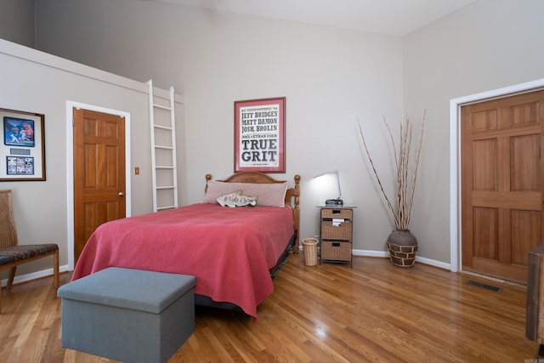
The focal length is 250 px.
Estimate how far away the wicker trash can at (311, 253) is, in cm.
311.9
